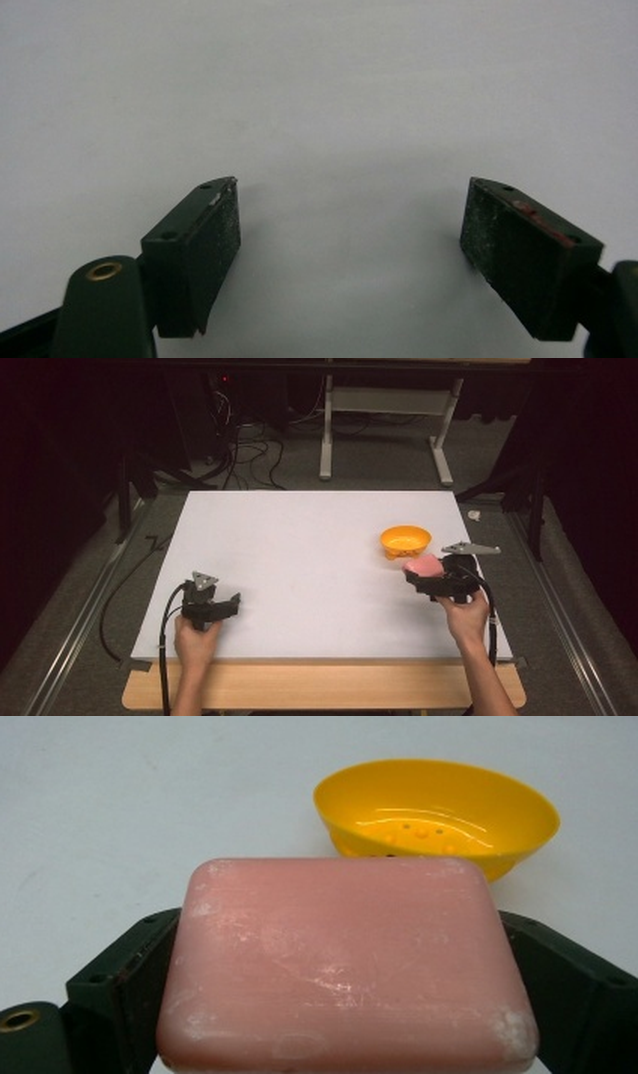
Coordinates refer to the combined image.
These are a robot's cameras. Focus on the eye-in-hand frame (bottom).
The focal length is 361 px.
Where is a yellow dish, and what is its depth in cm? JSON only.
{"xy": [438, 816], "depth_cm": 22.3}
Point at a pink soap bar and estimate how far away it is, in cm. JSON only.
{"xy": [343, 971], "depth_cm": 7.1}
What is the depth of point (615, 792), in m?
0.258
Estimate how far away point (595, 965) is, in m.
0.069
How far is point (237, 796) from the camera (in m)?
0.309
